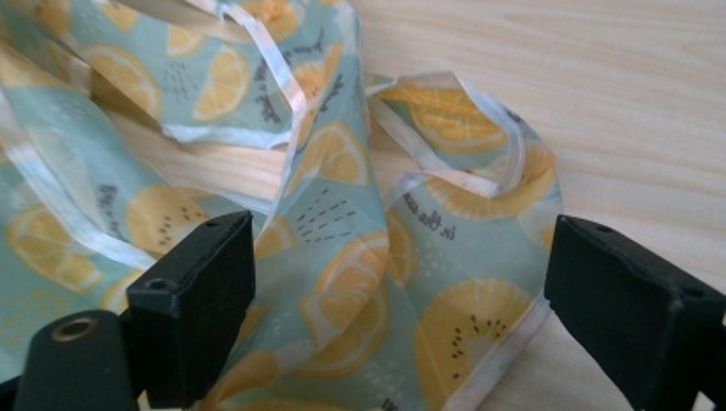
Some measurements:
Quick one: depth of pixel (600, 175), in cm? Depth: 14.0 centimeters.
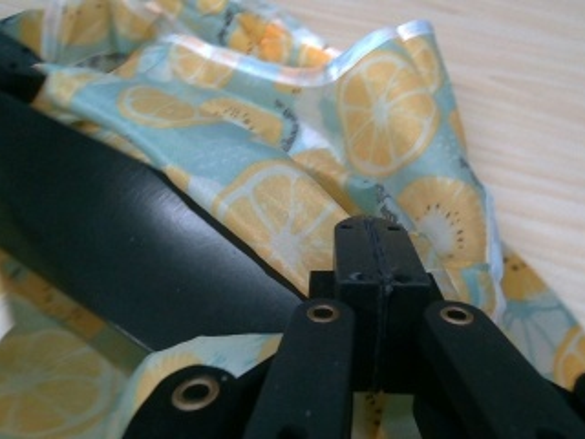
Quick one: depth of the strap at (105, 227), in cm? Depth: 14.4 centimeters.
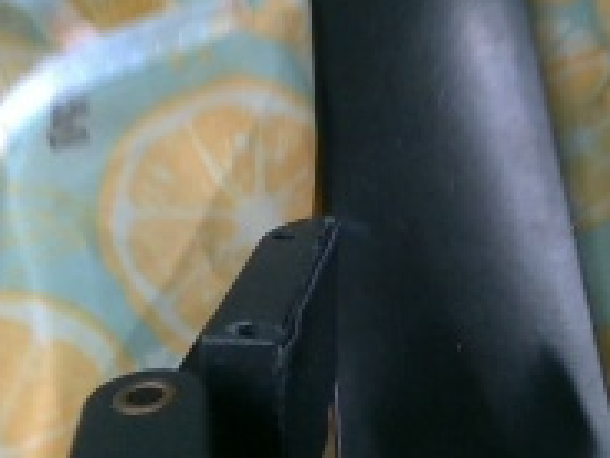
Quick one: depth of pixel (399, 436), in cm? Depth: 12.4 centimeters.
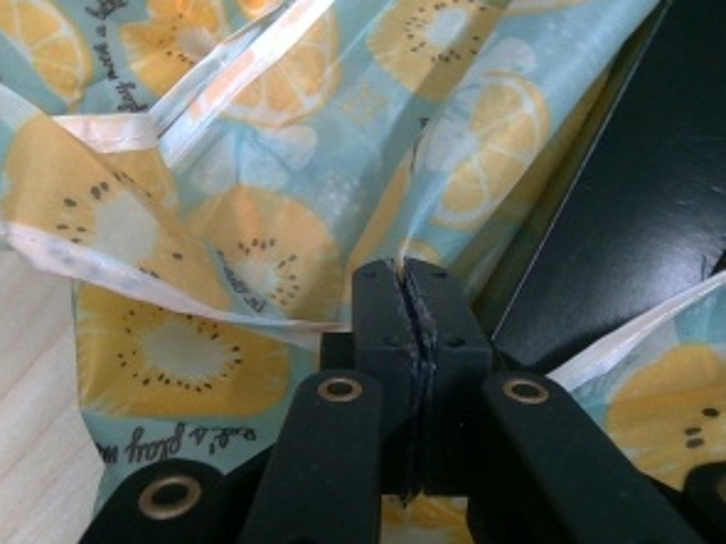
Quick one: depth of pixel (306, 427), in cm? Depth: 6.4 centimeters.
